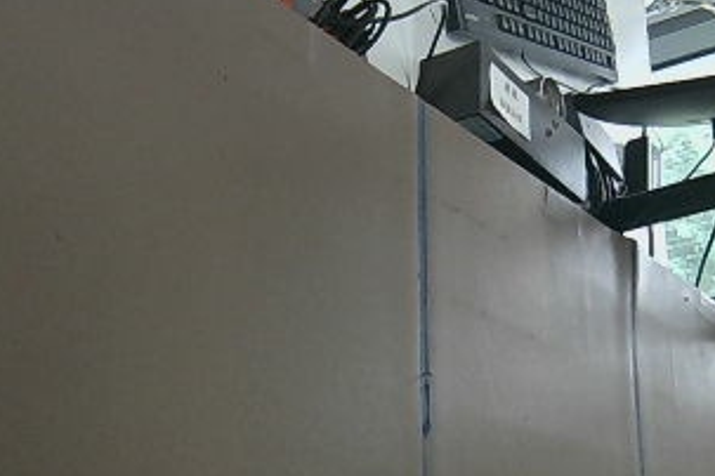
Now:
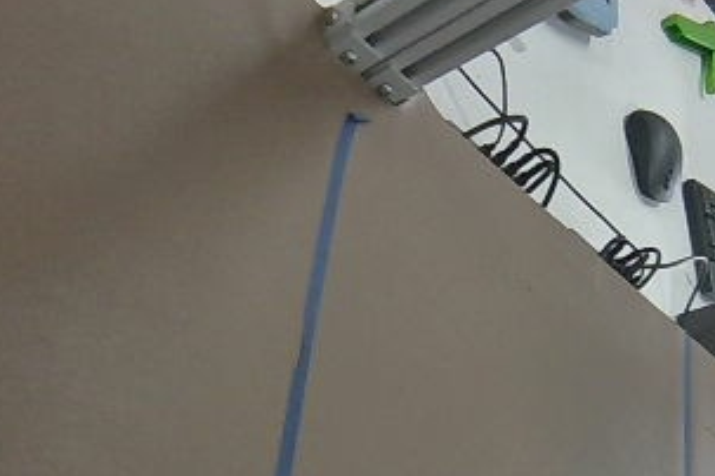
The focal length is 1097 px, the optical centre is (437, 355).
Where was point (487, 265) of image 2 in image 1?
[163, 57]
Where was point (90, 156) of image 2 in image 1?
out of view
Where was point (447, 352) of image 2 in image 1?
[116, 176]
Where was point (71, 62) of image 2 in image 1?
out of view
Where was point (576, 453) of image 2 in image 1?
[290, 263]
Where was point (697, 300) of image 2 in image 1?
[442, 41]
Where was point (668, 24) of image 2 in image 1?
out of view
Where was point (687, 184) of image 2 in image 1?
out of view
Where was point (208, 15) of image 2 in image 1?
out of view
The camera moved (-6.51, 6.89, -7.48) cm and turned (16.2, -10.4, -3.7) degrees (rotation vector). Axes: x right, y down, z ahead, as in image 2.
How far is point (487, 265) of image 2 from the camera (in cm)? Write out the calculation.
Match in image 1: (163, 57)
Lens distortion: small
With the camera's turn undone = (163, 57) rotated by (-16.2, 10.4, 3.7) degrees = (383, 369)
Disparity in x = 383 - 487 = -104 px
Pixels from centre = 383 - 437 = -54 px
Depth = (focal length * move right - pixels from centre * move ahead) / disparity = (1097 * (-6.51) - (-54) * (-7.48)) / (-104) = (-7141.47 - 403.92) / (-104) = -7545.39 / (-104) = 72.6 cm
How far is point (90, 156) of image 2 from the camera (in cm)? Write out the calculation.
Match in image 1: out of view, so can't triangulate
Depth by eye: about 50.8 cm
